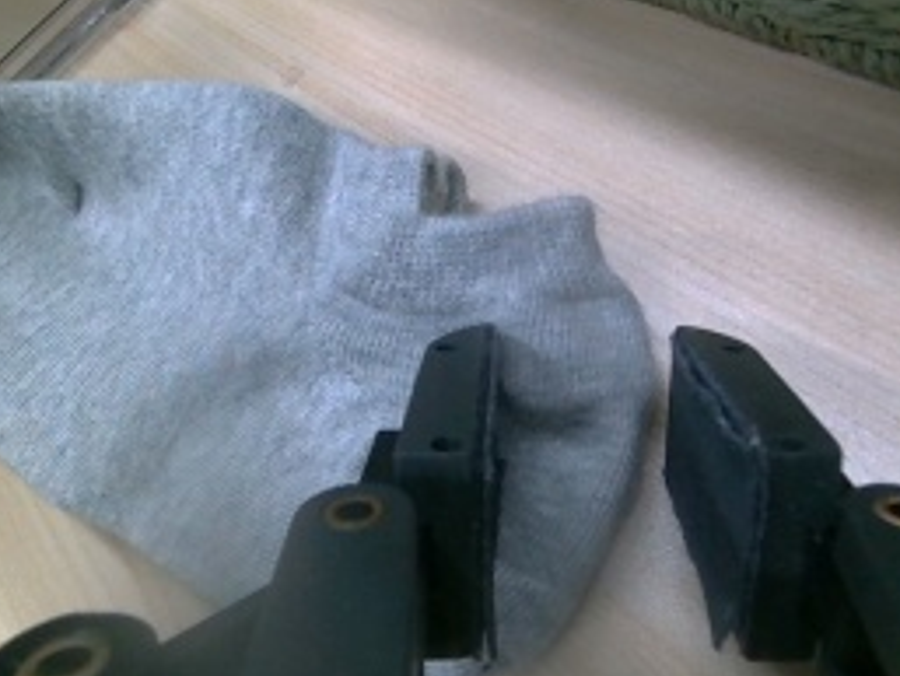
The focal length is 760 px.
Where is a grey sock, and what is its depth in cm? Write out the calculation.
Position in the image: (169, 274)
Endpoints: (173, 570), (324, 122)
Apparent size = √((324 − 173)² + (570 − 122)²) = 473 px
True size ≈ 7.9 cm
Depth = focal length × true size ÷ apparent size = 760 × 7.9 ÷ 473 = 12.7 cm
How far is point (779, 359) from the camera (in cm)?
11.2
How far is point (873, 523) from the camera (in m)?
0.064
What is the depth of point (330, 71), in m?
0.173
